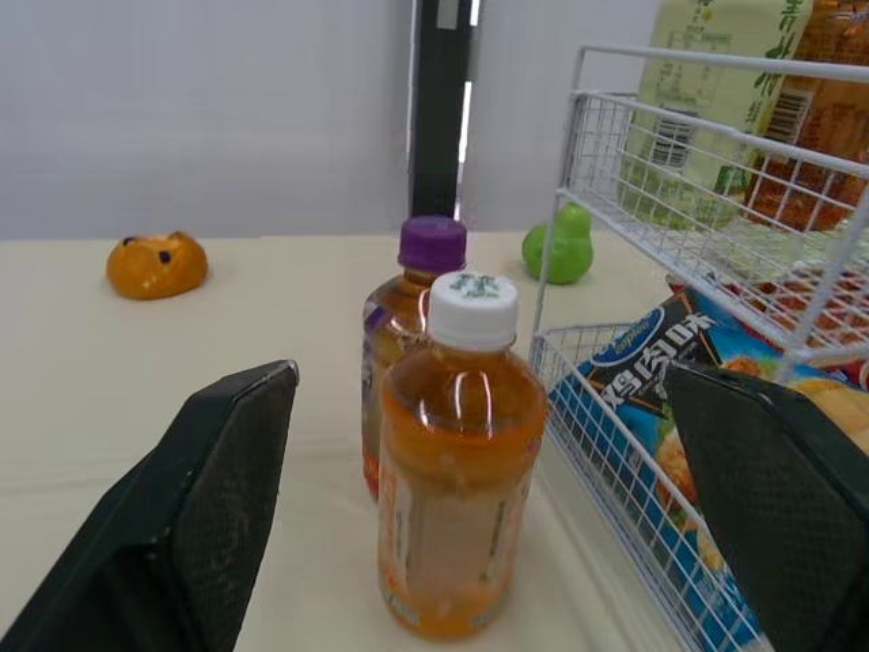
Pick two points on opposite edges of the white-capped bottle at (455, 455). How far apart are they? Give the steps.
Real size ≈ 5.9 cm
Edge pixels: (380, 455), (537, 457)
Size in pixels = √((537 - 380)² + (457 - 455)²) = 157 px
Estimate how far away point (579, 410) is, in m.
0.32
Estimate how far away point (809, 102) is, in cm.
24.8
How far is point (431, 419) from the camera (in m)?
0.18
